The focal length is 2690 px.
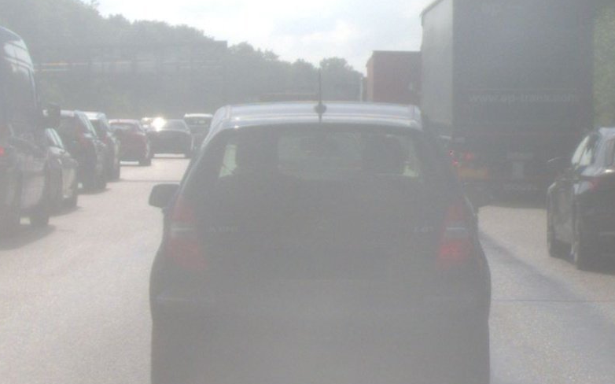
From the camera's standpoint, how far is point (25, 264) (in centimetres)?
2742

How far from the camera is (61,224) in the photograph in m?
32.7

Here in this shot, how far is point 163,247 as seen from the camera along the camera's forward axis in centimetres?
1333

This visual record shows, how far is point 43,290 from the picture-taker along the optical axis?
23541 millimetres

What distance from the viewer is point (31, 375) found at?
15740 mm

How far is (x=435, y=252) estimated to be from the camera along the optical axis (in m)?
13.3

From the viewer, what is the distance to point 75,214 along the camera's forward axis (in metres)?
37.5

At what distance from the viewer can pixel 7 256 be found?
1131 inches
